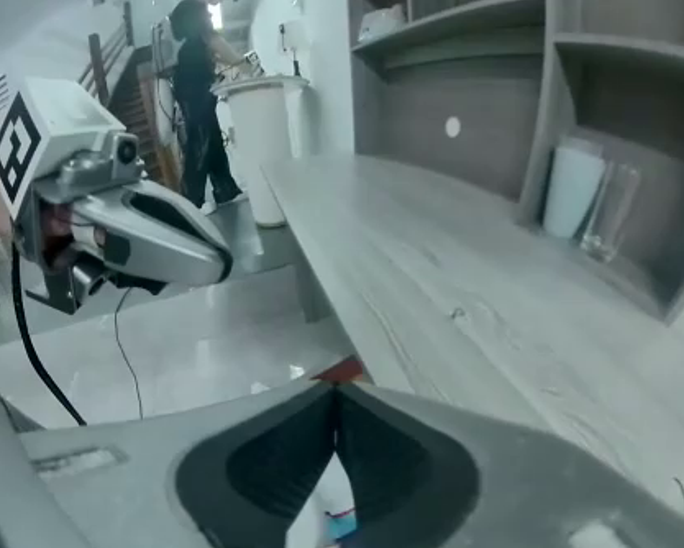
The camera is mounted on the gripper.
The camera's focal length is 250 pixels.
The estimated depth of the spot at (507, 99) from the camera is 38 cm.
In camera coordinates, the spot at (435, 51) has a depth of 46 cm.
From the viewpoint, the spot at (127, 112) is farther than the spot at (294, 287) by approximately 106 cm.
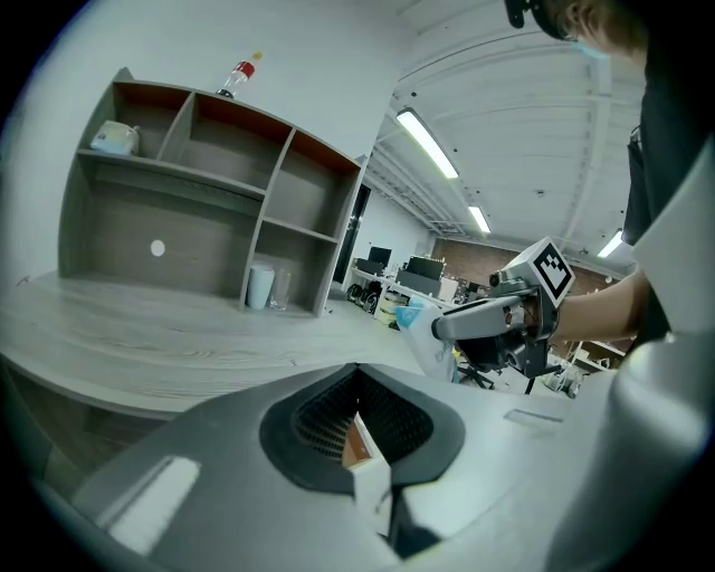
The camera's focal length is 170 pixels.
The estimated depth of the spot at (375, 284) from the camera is 375 cm.
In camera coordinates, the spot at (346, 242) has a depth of 383 cm.
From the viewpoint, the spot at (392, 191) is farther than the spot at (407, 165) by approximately 104 cm.
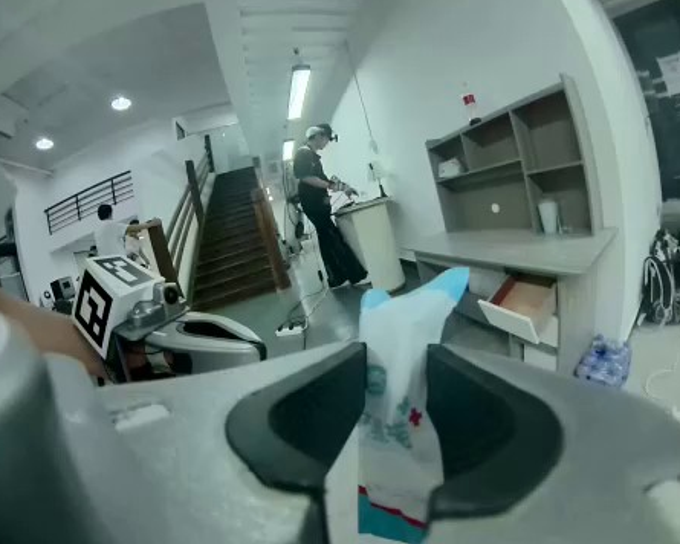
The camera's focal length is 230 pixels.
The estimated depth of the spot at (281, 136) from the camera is 416 cm.
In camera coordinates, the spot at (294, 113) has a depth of 284 cm.
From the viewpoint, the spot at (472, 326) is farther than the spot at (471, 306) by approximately 20 cm.
